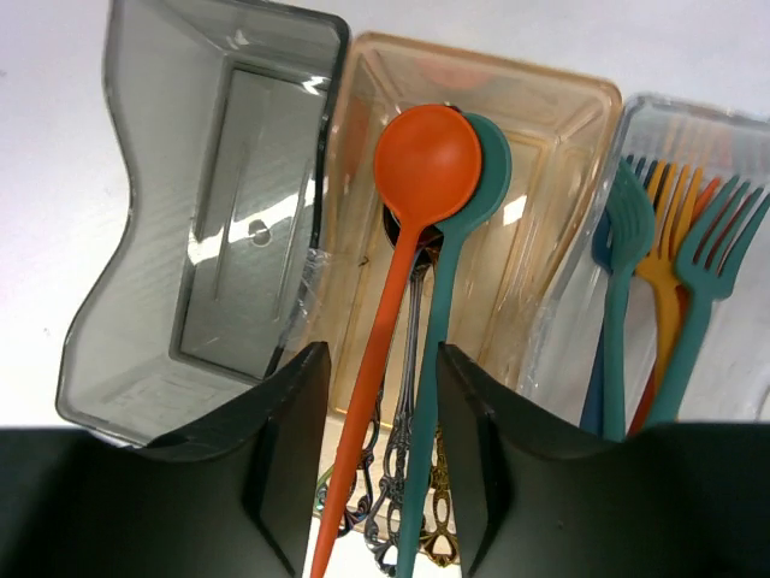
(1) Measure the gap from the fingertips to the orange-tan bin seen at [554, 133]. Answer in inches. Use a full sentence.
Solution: The orange-tan bin seen at [554, 133] lies roughly 4.4 in from the fingertips.
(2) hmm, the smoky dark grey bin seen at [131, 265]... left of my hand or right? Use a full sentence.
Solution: The side of the gripper that the smoky dark grey bin seen at [131, 265] is on is the left.
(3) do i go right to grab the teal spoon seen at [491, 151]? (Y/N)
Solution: Y
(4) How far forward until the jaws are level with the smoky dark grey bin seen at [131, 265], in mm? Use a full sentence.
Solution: The gripper's remaining advance to be level with the smoky dark grey bin seen at [131, 265] is 50 mm.
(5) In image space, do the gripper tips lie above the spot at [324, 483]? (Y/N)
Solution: Y.
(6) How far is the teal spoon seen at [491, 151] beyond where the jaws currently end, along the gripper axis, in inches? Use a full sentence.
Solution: Along the gripper's pointing direction, the teal spoon seen at [491, 151] lies ahead of the fingertips by 2.7 in.
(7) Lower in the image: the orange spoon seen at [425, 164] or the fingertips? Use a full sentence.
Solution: The fingertips are lower in the image.
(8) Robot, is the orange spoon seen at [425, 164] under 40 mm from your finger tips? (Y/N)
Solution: N
